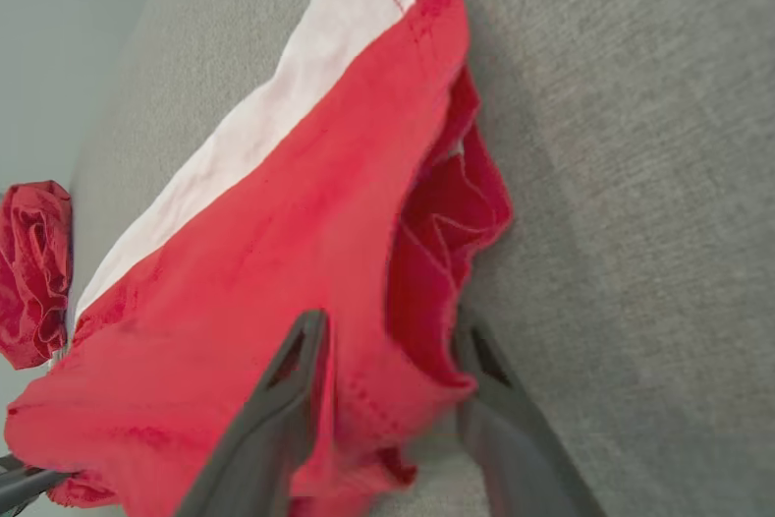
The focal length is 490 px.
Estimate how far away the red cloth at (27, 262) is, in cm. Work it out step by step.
Physical size ≈ 19.4 cm
Endpoints: (20, 368), (33, 182)
Size in pixels = √((33 - 20)² + (368 - 182)²) = 186 px
Distance from the camera = focal length · physical size / size in pixels = 490 · 19.4 / 186 = 51.1 cm
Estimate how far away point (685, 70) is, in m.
0.091
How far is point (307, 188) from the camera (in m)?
0.164
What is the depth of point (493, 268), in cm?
12.1
